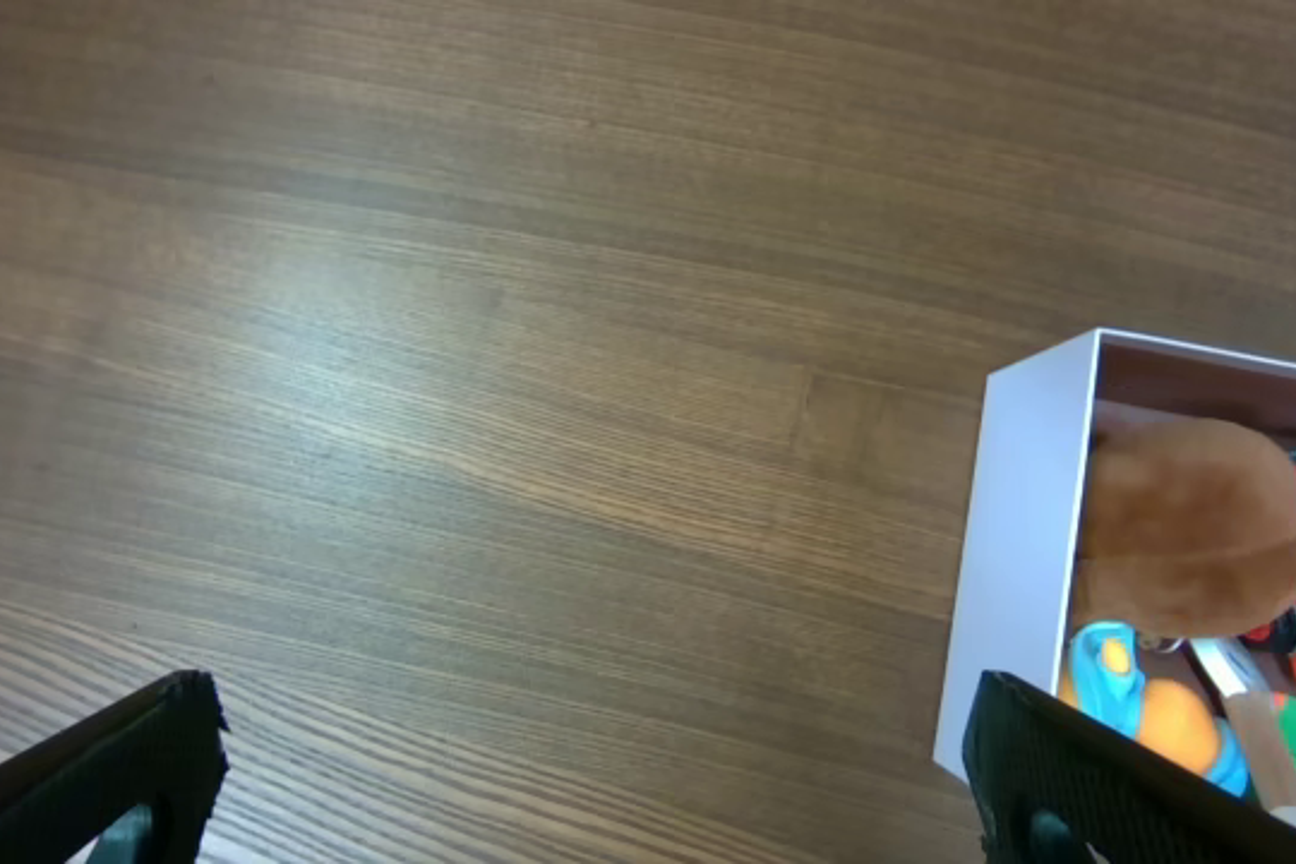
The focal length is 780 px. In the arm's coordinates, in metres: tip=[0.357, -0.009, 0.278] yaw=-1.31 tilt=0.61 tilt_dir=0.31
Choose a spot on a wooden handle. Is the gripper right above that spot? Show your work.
Wooden handle: at (1251, 706)
Spot straight below the gripper: (617, 595)
Gap right in the picture ≈ 0.267 m
Gap up in the picture ≈ -0.042 m
Picture right, in the arm's axes = (cos(yaw), sin(yaw)) = (cos(-1.31), sin(-1.31)) = (0.258, -0.966)
Picture up, in the arm's axes = (-sin(yaw), cos(yaw)) = (0.966, 0.258)
Move = gap right * picture right + gap up * picture up = 0.267 * (0.258, -0.966) + (-0.042) * (0.966, 0.258) = (0.028, -0.269) m
Goal = tip + move = (0.357, -0.009) + (0.028, -0.269) = (0.385, -0.278) m
Length of the move = sqrt(0.028^2 + (-0.269)^2) = 0.270 m
Lined up (within 0.02 m)? 0.270 >= 0.02, so no
